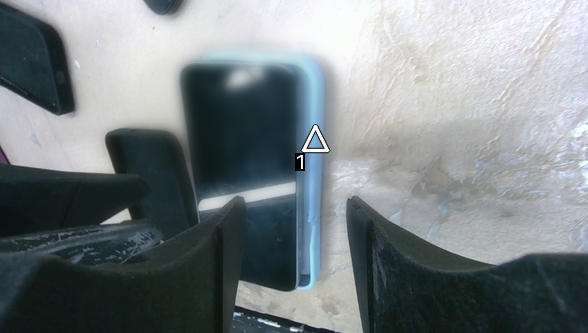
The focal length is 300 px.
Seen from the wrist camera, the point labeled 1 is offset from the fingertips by 1 centimetre right.
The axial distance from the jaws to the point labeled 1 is 3 centimetres.
